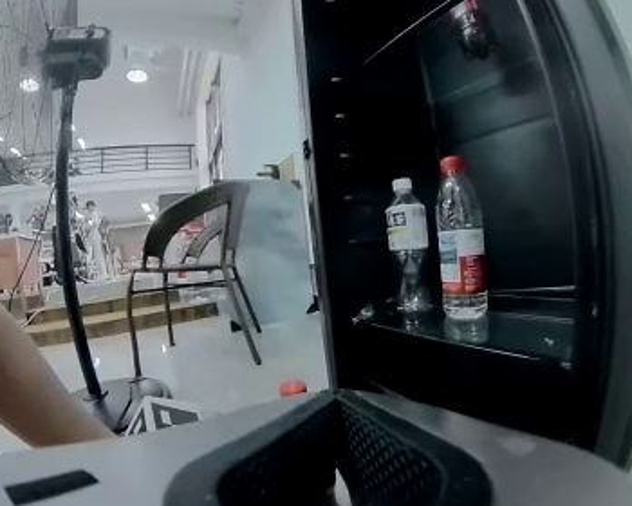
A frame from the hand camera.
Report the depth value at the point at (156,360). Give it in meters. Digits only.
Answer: 1.061
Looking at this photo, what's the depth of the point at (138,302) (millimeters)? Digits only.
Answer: 1931
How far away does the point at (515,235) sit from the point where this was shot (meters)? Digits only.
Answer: 0.425
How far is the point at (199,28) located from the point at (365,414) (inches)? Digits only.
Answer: 150.1
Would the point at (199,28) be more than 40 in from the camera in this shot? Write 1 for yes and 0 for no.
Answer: 1
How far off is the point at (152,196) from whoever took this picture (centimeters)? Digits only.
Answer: 650.9
